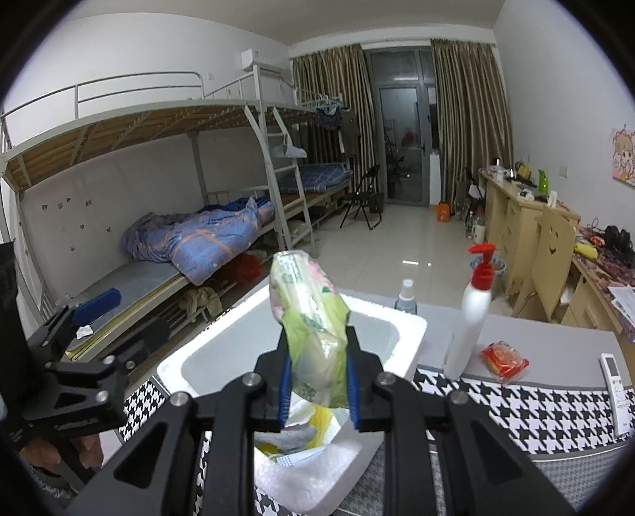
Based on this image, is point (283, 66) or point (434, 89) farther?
point (283, 66)

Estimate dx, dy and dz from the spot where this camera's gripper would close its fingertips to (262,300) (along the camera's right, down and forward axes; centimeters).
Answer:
(-5.4, -0.8, 9.6)

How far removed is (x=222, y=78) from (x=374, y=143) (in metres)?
2.303

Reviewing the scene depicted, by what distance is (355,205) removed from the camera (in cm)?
340.1

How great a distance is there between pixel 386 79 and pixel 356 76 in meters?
0.442

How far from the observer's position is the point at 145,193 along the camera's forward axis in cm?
167.3

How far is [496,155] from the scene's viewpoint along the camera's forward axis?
233.4 cm

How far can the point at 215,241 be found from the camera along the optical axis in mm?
1270

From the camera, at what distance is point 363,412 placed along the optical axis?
0.217ft

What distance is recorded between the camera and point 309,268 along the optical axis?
0.393 feet

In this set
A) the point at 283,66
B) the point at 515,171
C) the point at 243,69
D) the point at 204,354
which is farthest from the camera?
the point at 283,66

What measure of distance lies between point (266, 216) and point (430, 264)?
54.92 inches

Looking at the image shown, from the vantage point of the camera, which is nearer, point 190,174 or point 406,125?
point 190,174

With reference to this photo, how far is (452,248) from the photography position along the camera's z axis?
6.953 feet

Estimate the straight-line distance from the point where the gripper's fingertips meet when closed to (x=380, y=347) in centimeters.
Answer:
9.1

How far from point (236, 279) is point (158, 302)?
712 mm

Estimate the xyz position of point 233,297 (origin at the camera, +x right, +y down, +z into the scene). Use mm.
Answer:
(-649, 205, 1781)

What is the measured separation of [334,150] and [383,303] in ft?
11.528

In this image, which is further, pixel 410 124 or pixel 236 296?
pixel 410 124

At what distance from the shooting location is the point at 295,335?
9.8 cm

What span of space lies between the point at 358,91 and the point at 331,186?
158.0 cm

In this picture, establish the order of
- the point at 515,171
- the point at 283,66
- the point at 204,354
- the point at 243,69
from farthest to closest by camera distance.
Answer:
1. the point at 283,66
2. the point at 243,69
3. the point at 515,171
4. the point at 204,354

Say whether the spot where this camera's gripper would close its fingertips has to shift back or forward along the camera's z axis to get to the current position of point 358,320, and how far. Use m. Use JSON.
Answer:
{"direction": "forward", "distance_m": 0.075}

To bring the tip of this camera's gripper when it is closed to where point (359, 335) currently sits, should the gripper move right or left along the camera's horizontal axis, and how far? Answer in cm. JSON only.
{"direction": "right", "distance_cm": 3.6}

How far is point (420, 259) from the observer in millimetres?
2013

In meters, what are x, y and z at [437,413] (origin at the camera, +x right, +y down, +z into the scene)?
(0.038, 0.046, 0.062)

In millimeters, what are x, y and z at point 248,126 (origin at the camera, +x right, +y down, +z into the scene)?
(-873, -1807, 2575)
